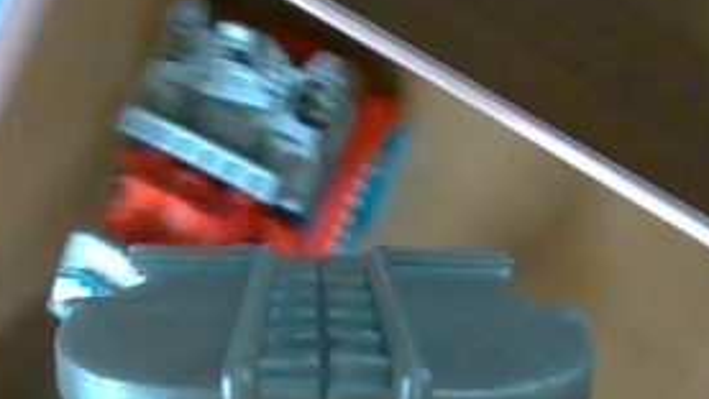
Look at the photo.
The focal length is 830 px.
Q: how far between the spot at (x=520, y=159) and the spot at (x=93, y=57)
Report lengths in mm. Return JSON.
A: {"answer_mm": 125}
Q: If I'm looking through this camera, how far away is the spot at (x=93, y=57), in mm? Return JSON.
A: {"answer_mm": 219}
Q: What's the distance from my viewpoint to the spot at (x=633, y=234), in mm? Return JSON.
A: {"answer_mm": 243}
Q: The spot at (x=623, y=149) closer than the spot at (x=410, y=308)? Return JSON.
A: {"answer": false}
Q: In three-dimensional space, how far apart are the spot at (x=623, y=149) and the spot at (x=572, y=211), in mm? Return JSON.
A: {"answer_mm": 22}
